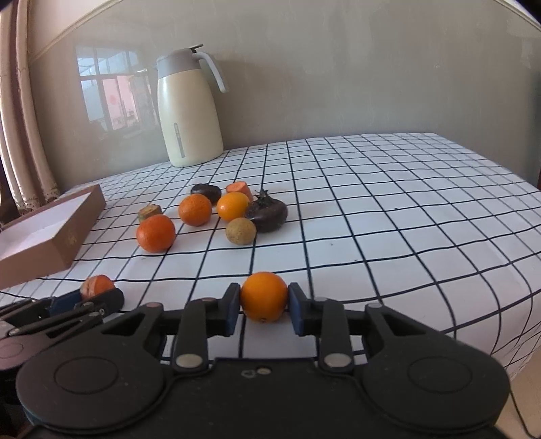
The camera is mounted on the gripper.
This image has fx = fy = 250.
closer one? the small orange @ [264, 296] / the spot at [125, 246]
the small orange @ [264, 296]
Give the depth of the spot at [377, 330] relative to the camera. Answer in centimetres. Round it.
about 7 centimetres
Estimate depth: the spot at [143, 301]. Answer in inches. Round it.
about 7 inches
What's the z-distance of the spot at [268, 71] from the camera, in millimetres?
about 519 millimetres
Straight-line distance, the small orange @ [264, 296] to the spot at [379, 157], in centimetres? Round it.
about 38 centimetres
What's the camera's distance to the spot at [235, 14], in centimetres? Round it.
about 44 centimetres
